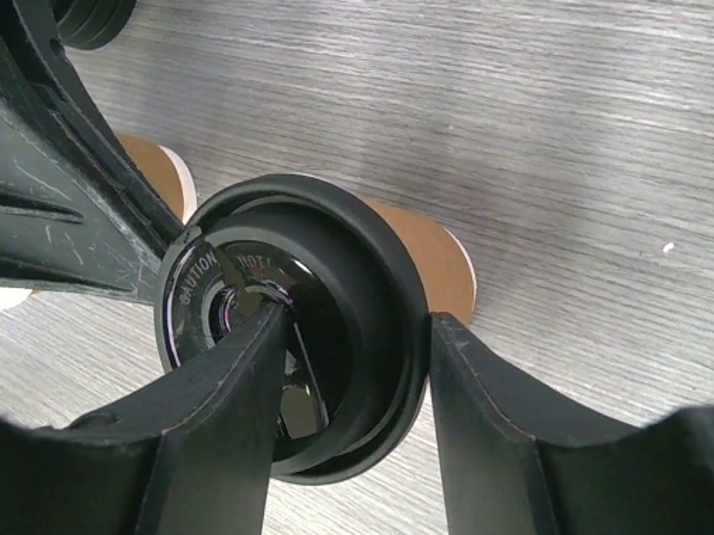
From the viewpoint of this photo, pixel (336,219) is 14.1 cm away.
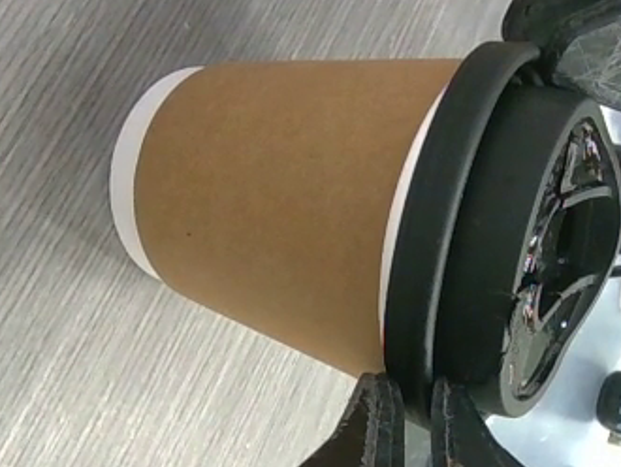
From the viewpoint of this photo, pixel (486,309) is 13.0 cm away.
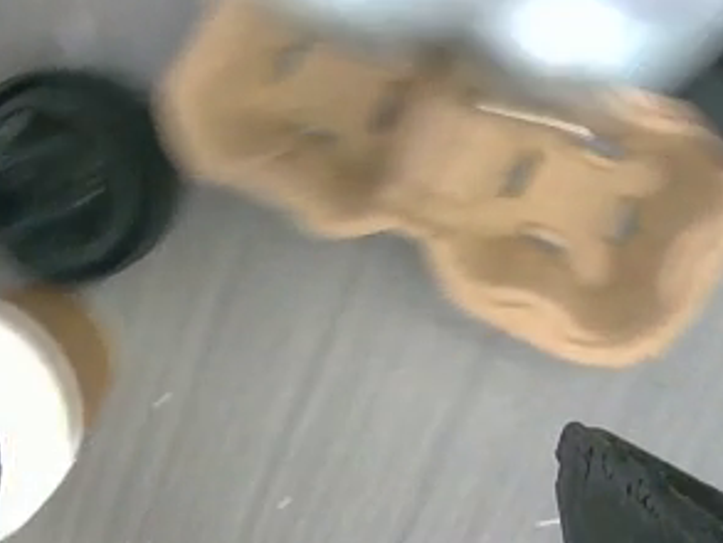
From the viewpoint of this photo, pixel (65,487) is 45.0 cm away.
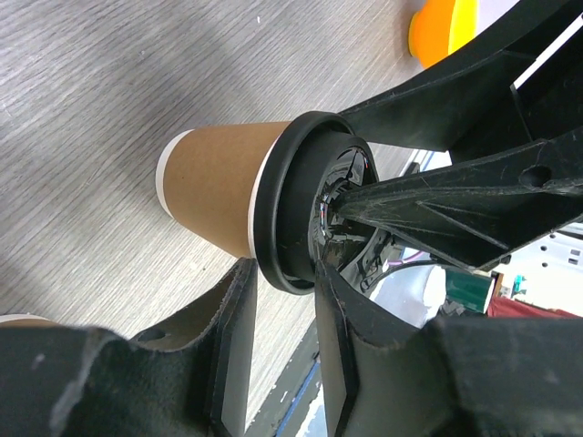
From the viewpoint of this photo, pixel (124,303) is 20.8 cm away.
